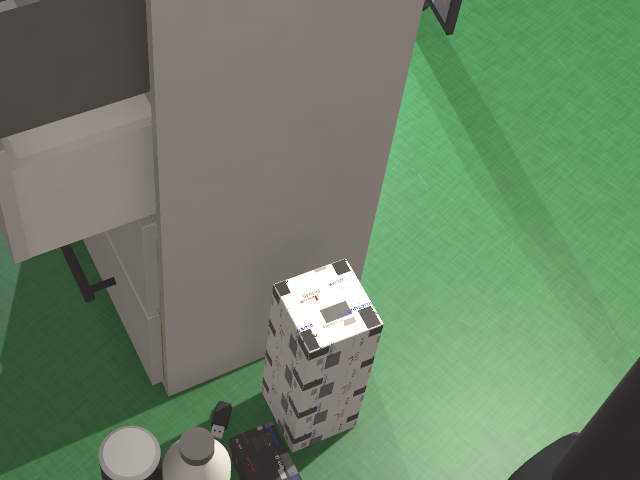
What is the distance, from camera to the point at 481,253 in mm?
1290

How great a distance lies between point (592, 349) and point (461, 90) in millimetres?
381

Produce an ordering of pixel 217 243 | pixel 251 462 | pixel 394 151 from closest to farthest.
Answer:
1. pixel 217 243
2. pixel 251 462
3. pixel 394 151

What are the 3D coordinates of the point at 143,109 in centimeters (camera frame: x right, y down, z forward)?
(-15.0, -11.1, 96.7)

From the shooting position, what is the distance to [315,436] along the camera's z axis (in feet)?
3.696

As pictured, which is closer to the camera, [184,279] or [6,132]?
[6,132]

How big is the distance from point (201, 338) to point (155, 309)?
0.217 feet

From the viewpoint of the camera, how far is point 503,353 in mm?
1220

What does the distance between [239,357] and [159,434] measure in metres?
0.111

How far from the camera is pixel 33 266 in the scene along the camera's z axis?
4.025 ft

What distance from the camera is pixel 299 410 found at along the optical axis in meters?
1.053

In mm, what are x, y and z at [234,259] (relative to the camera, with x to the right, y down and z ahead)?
(-75, 17, 1000)

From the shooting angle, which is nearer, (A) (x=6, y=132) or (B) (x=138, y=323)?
(A) (x=6, y=132)

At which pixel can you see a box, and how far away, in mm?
(319, 353), 970 mm

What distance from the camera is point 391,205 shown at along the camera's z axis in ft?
4.317

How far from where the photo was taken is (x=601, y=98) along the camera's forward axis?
1.440 m

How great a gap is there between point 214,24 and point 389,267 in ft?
1.871

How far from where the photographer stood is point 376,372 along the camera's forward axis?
1193 mm
